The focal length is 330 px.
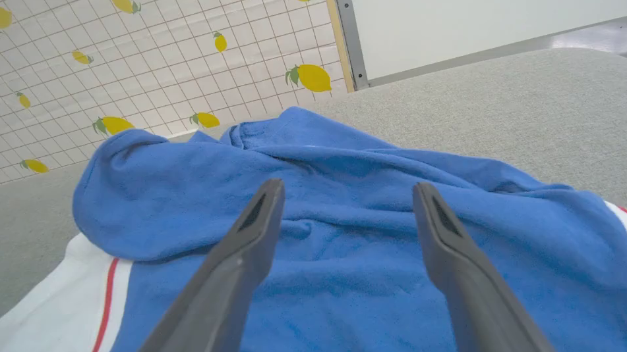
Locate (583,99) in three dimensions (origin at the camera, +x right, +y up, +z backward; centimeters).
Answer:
(24.2, 6.8, -26.9)

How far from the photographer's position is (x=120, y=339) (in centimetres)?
20.0

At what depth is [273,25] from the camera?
801mm

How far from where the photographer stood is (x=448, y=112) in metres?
0.30

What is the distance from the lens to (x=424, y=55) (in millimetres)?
1024

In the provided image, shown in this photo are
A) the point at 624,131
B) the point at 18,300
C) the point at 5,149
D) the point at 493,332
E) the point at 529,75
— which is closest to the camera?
the point at 493,332

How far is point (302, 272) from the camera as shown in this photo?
18.9 centimetres

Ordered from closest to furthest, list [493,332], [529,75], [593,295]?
[493,332] < [593,295] < [529,75]

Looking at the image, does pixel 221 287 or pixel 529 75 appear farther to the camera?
pixel 529 75

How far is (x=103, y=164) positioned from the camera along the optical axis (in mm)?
233

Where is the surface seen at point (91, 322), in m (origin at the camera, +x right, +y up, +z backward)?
(-0.138, -0.092, -0.214)

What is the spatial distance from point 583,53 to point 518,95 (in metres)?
0.13

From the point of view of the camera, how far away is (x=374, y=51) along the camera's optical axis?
3.338ft

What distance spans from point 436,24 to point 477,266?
107.6 centimetres

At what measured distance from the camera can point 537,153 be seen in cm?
23.0

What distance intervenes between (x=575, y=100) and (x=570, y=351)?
0.780 feet

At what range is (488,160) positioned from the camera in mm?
197

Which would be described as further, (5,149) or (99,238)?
(5,149)

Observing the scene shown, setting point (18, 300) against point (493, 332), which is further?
point (18, 300)

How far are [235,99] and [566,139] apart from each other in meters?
0.83

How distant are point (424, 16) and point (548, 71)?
73.6 centimetres

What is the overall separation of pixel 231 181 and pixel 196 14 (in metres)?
0.70

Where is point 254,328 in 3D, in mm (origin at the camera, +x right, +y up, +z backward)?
(-31, -82, -181)
